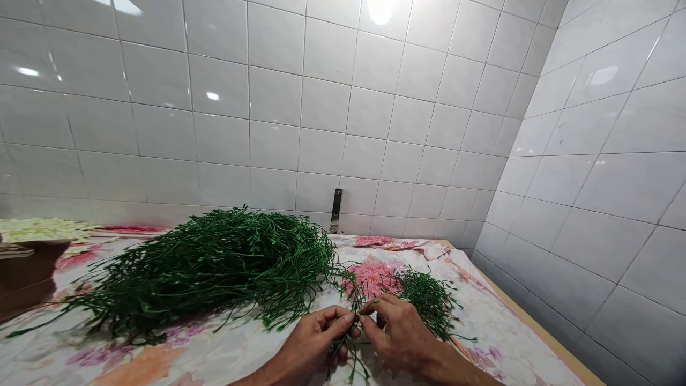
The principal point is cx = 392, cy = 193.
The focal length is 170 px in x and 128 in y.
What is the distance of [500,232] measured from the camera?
74.0 centimetres

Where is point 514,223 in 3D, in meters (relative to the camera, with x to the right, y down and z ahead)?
(0.488, 0.159, 0.693)

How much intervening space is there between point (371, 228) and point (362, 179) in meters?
0.276

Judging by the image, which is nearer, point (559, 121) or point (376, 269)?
point (376, 269)

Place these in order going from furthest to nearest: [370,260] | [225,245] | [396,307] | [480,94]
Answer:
[480,94], [370,260], [225,245], [396,307]

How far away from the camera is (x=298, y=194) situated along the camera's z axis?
645 millimetres

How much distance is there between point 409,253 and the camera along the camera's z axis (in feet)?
1.977

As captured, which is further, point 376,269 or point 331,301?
point 376,269

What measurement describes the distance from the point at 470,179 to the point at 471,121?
11.74 inches

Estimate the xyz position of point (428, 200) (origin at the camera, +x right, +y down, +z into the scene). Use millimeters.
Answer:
(157, 43, 748)

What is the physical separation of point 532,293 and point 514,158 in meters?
0.658

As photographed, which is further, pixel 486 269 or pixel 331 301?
pixel 486 269

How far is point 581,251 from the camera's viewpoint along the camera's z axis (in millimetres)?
492

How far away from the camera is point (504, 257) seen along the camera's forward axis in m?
0.708

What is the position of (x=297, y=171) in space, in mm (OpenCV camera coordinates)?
(-341, -102, 617)

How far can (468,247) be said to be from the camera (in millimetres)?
877

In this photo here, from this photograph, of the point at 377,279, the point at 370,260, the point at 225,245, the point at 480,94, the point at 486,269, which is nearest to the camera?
the point at 225,245

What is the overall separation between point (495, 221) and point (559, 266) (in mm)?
277

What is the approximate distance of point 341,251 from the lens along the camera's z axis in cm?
59.8

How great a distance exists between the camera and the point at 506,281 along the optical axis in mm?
683

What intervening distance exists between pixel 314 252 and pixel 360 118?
553 millimetres

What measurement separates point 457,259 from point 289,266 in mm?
525

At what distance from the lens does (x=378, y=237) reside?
65.2 centimetres
